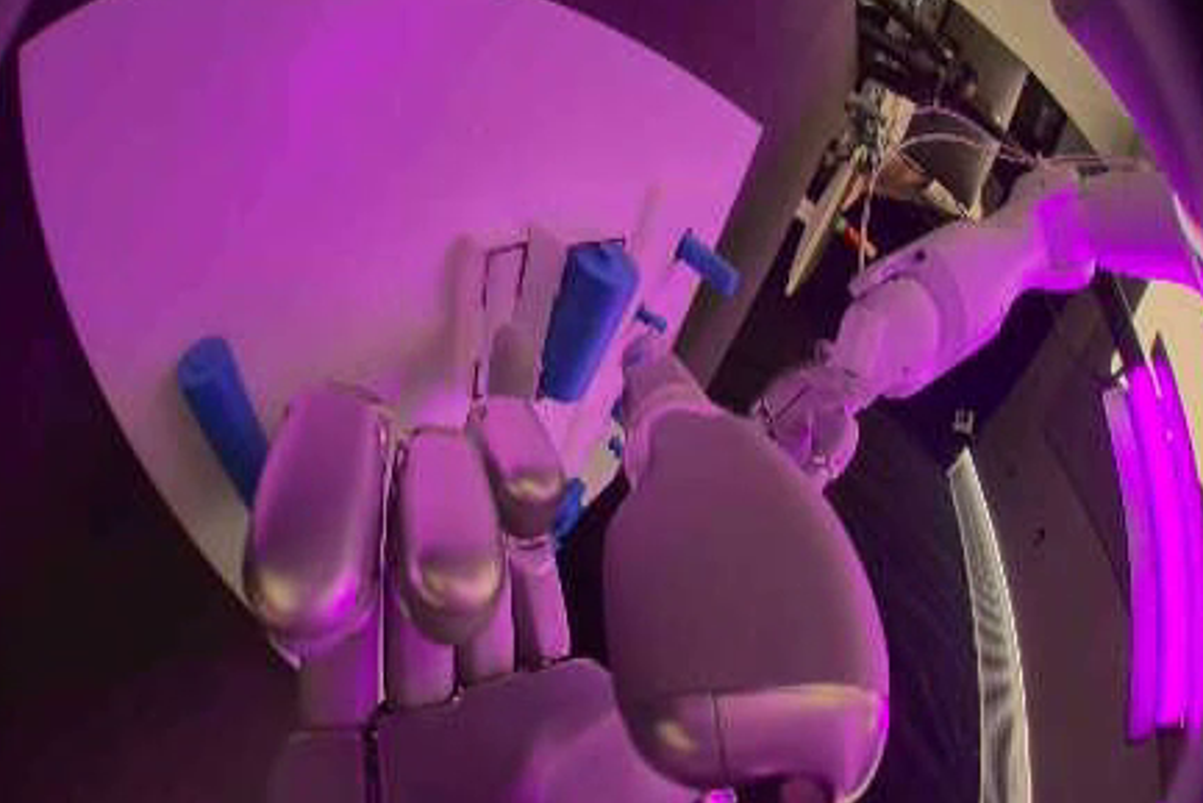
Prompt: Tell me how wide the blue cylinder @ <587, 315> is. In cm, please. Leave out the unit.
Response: 3.0

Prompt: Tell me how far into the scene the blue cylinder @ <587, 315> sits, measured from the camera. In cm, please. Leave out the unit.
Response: 14.8

